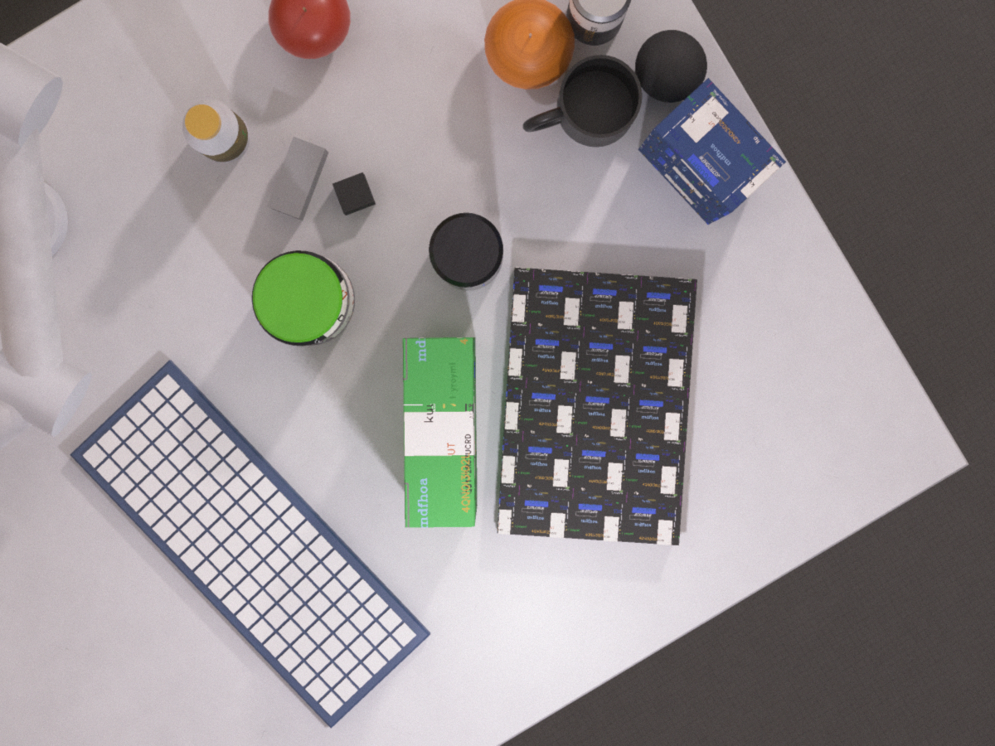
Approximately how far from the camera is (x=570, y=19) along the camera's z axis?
162.7 centimetres

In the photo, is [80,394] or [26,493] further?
[26,493]

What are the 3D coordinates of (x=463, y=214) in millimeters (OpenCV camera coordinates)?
(-30, -140, 1566)

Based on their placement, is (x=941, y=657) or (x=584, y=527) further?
(x=941, y=657)

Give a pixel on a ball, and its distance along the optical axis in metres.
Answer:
(671, 65), 1.616 metres

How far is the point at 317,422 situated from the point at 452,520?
24.4cm

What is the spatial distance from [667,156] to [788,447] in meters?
0.317

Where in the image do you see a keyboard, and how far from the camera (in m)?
[250, 544], 1.678 m

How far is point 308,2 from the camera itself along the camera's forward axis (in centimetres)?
161.2

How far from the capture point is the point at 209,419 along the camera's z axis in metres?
1.673

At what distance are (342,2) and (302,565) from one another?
0.525 meters

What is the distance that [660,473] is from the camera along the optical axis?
1663 mm

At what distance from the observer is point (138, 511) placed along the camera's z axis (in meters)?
1.677

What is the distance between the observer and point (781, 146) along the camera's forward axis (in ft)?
7.666

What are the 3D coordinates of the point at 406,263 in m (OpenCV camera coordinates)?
(-0.086, -0.104, 1.686)

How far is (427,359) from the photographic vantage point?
1.498m

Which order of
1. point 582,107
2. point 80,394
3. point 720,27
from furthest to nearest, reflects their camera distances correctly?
point 720,27 > point 582,107 > point 80,394

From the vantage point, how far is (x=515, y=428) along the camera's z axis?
166.2 cm

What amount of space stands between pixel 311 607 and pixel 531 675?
219 millimetres
